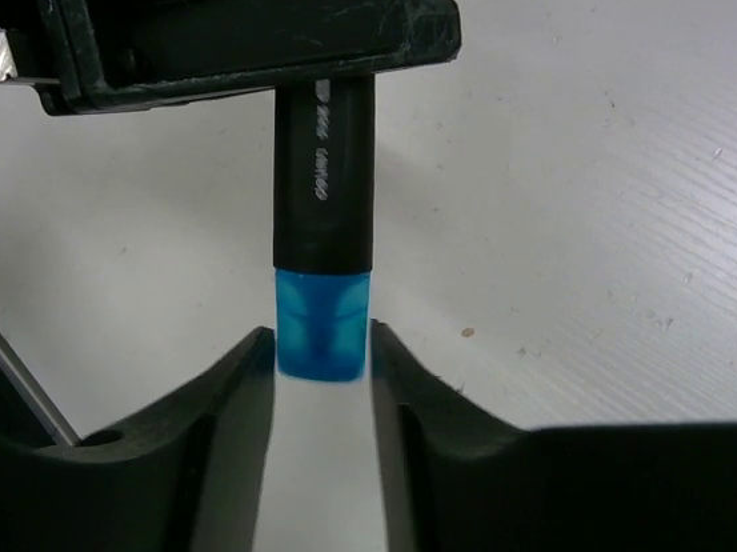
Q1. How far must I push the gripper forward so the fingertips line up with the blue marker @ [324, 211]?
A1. 1.3 centimetres

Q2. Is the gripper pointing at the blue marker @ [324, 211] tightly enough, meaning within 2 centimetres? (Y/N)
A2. N

